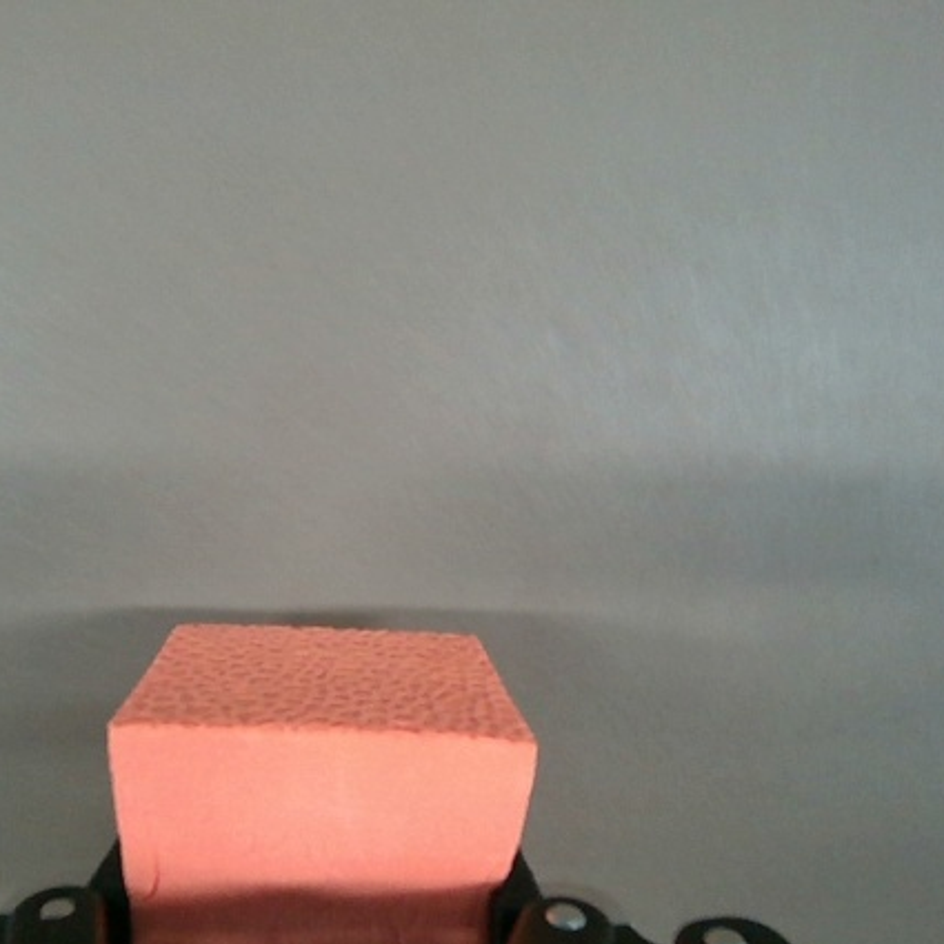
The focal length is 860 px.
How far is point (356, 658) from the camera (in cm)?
15.0
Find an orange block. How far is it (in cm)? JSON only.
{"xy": [323, 787], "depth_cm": 11.7}
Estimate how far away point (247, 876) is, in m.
0.12
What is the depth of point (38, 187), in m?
0.20
